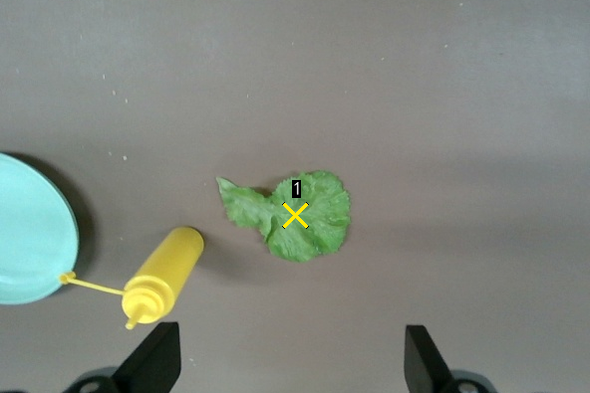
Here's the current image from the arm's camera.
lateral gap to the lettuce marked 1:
Left by 2 centimeters
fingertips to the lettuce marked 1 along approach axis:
31 centimeters
